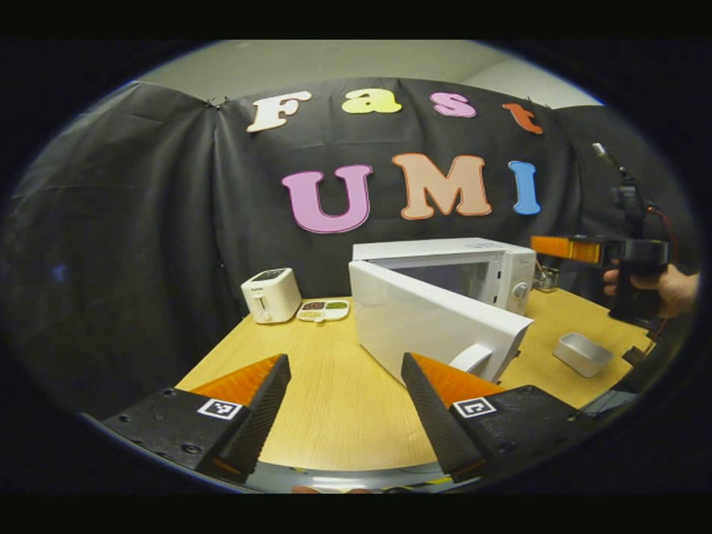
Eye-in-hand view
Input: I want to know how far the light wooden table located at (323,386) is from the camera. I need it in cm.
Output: 36.3 centimeters.
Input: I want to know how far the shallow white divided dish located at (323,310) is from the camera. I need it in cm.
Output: 71.8 centimeters.
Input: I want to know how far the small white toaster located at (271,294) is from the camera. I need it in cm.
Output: 59.9 centimeters.
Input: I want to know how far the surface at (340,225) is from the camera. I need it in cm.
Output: 78.7 centimeters.
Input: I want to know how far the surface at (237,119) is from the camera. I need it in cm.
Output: 65.6 centimeters.
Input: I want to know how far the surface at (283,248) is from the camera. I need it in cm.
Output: 80.8 centimeters.
